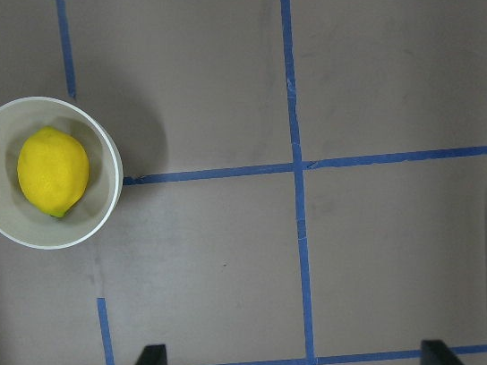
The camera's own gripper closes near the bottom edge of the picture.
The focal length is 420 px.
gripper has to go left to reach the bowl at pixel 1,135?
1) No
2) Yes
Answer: 2
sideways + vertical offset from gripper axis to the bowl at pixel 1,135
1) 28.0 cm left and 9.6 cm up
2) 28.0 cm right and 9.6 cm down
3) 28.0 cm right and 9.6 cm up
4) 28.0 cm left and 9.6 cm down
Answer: 1
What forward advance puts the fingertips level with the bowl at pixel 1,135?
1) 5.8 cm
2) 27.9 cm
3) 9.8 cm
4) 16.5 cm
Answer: 2
